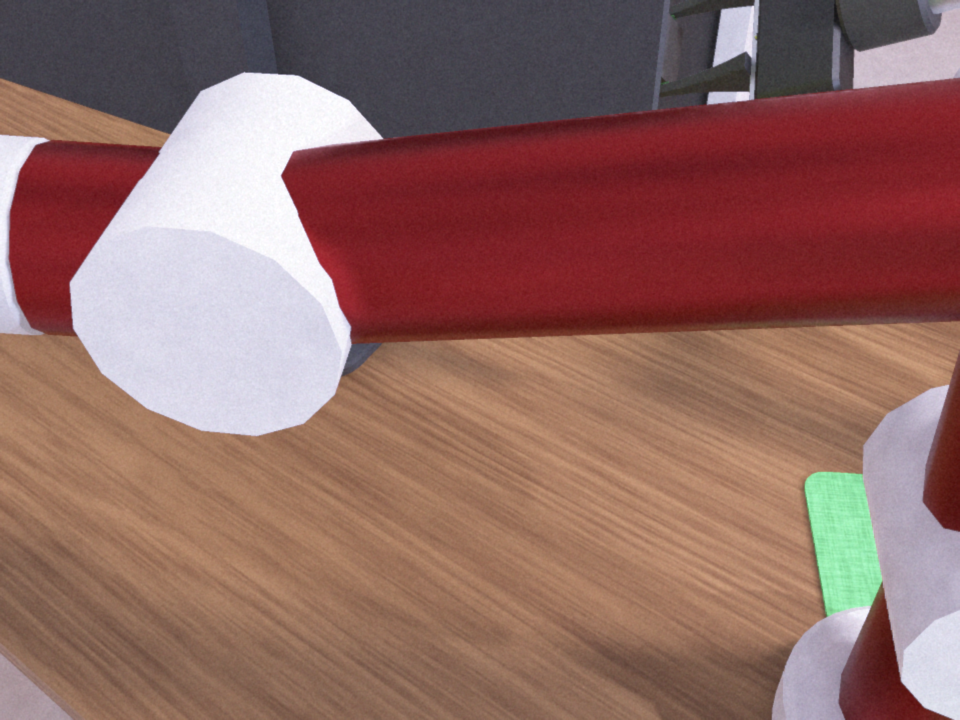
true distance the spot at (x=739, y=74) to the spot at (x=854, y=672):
15.9 in.
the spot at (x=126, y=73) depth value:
28.1 in.
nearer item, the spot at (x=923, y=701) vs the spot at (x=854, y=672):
The spot at (x=923, y=701).
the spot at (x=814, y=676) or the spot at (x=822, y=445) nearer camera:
The spot at (x=814, y=676).
